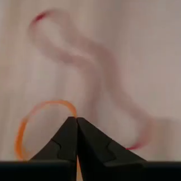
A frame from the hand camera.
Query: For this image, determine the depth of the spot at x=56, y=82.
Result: 0.153 m
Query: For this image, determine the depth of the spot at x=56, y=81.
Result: 0.153 m
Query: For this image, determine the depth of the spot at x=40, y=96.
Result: 0.148 m
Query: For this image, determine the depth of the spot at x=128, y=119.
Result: 0.151 m
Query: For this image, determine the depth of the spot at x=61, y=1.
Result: 0.173 m
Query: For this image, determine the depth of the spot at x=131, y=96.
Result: 0.156 m
